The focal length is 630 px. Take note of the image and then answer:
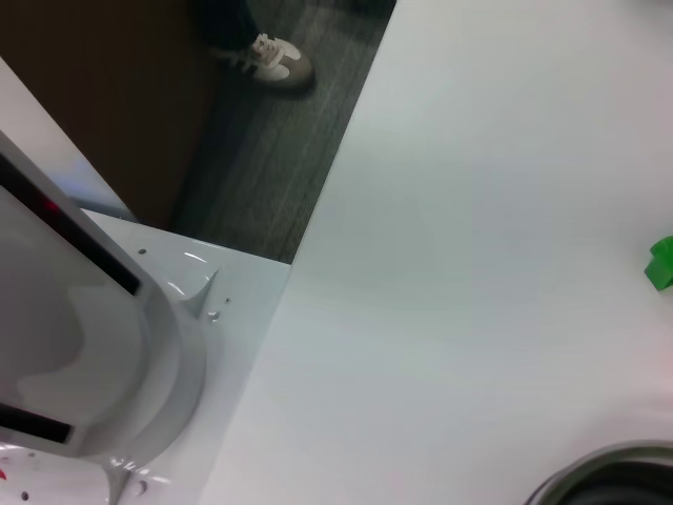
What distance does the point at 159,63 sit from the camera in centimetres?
99.8

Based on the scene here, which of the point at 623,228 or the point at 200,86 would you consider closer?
the point at 623,228

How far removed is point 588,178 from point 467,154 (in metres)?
0.047

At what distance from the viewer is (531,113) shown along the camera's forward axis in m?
0.260

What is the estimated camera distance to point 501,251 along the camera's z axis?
23.7cm

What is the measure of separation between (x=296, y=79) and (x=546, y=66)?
100.3cm

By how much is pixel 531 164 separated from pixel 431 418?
107 millimetres

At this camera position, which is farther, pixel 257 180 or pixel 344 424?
pixel 257 180

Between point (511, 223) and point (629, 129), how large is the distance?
0.061m

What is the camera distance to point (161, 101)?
3.354ft

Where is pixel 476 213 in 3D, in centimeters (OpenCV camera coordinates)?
(5.2, -1.7, 24.5)

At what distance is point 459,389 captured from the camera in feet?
0.718

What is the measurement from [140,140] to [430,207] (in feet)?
2.686

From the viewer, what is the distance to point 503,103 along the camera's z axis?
26.4cm

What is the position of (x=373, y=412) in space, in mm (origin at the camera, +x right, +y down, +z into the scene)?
(11, 54, 220)

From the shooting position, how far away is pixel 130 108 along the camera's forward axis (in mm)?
934

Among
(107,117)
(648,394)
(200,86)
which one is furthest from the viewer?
(200,86)

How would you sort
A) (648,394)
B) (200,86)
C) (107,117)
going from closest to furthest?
(648,394), (107,117), (200,86)

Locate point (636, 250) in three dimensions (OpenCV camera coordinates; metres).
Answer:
(0.105, -0.002, 0.231)

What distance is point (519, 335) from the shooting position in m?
0.224

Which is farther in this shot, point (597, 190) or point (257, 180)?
point (257, 180)

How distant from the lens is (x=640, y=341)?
21.8 centimetres

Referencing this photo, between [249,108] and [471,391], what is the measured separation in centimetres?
108.2
